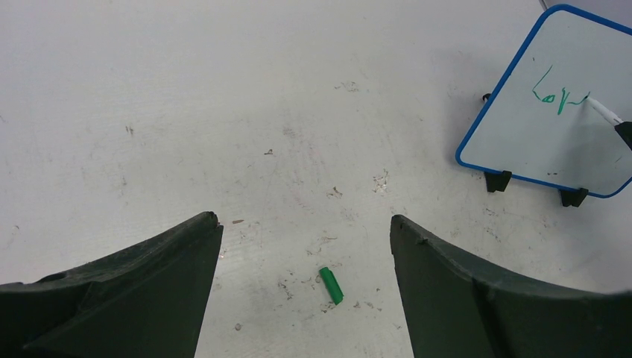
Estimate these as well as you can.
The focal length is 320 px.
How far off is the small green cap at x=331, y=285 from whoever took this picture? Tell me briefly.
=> Roughly 36.5 cm from the viewpoint.
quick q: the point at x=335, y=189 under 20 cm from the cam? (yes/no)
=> no
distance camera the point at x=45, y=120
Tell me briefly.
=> About 33.1 cm.
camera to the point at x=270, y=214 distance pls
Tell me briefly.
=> Somewhere near 37.5 cm.
